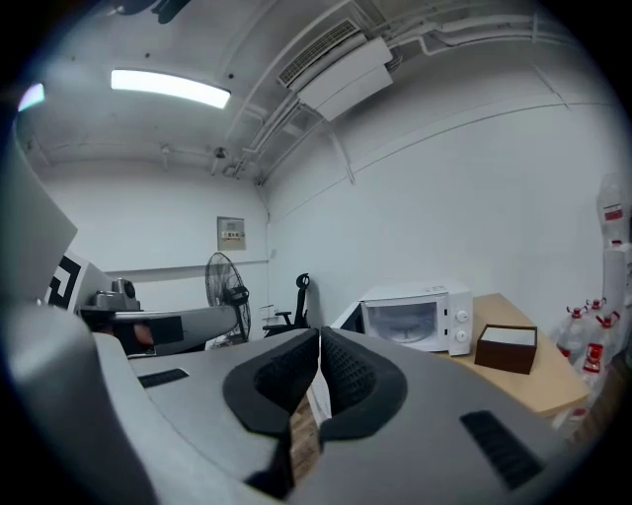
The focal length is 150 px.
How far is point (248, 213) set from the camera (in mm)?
2601

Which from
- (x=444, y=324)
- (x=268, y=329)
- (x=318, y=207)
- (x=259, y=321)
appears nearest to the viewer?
(x=444, y=324)

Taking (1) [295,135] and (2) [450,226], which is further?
(1) [295,135]

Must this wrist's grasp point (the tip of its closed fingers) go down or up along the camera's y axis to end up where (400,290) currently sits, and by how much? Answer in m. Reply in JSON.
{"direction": "down", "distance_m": 0.132}

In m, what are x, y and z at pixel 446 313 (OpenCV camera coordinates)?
(0.488, 0.229, 0.442)

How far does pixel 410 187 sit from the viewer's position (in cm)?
121.6

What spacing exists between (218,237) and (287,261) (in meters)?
1.214

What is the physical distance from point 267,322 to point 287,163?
9.442ft

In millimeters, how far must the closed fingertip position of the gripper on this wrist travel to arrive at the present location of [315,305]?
2035

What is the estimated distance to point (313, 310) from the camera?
2.047 meters

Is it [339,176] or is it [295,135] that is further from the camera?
[295,135]

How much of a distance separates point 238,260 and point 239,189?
4.435 feet

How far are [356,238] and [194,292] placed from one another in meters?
2.407

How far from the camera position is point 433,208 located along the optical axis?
1.095m

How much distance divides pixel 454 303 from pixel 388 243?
1030 mm

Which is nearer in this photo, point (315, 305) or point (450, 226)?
point (450, 226)

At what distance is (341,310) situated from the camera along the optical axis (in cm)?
174.9

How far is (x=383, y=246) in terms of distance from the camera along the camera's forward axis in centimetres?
141.3

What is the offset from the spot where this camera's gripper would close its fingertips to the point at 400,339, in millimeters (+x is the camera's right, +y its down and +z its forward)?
(387, 348, 477)

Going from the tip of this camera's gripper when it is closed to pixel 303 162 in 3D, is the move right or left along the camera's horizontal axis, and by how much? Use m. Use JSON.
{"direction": "left", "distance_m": 0.217}

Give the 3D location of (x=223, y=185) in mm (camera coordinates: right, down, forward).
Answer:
(-1706, -1215, 2335)

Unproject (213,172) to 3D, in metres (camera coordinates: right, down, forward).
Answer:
(-1.814, -1.410, 2.130)

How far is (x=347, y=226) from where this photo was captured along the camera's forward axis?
169.3 cm

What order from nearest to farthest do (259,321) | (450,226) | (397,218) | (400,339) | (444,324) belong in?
(444,324)
(400,339)
(450,226)
(397,218)
(259,321)

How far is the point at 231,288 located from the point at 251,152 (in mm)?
2149

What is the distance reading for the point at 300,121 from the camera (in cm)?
198.3

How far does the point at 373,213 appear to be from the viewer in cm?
147.3
